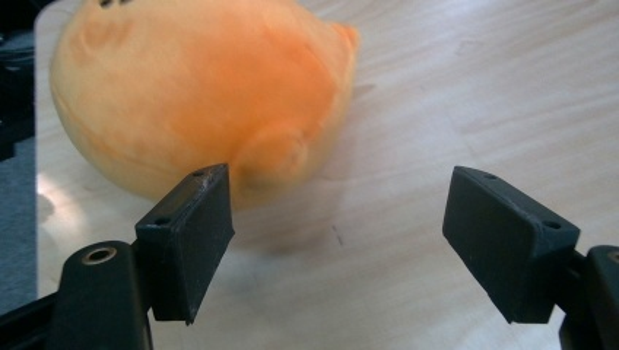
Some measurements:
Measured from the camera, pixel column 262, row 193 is 15.4 cm away.
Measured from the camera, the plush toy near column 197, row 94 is 14.3 cm away.
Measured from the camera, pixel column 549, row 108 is 19.7 cm away.
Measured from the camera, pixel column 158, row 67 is 14.3 cm away.
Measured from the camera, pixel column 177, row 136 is 13.5 cm away.
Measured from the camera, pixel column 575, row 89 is 20.1 cm away.
